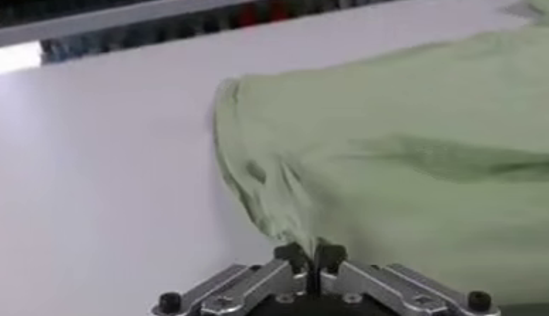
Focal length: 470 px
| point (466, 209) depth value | 0.287 meters |
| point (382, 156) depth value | 0.340 meters |
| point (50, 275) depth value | 0.297 meters |
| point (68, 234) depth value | 0.326 meters |
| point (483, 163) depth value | 0.322 meters |
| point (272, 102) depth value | 0.421 meters |
